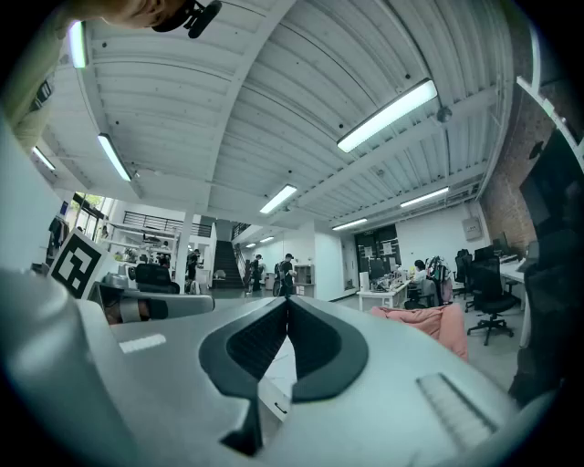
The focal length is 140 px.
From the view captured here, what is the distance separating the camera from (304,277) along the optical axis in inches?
167.86

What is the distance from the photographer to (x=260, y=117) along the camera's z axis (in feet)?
4.531

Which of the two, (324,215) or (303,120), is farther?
(324,215)

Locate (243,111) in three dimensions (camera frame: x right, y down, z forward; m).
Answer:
(-0.531, -1.346, 1.284)

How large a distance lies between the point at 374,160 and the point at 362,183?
0.934 m

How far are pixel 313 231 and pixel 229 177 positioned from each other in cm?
297.7

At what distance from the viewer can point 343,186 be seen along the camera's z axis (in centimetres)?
280.2

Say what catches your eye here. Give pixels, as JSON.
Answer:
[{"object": "armchair", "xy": [442, 323]}]

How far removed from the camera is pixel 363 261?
4.703m

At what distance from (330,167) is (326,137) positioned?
0.656m

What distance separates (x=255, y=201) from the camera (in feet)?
11.173

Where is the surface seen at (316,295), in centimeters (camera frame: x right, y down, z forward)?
(80.9, 204.4, 383.9)

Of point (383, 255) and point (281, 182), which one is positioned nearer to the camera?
point (281, 182)

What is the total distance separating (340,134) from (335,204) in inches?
86.45

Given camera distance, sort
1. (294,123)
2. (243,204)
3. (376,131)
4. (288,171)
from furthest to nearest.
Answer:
(243,204), (288,171), (294,123), (376,131)

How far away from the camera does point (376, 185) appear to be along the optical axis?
106.56 inches

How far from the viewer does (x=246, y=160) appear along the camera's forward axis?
6.872ft

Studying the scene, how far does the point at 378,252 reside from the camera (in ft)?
14.136
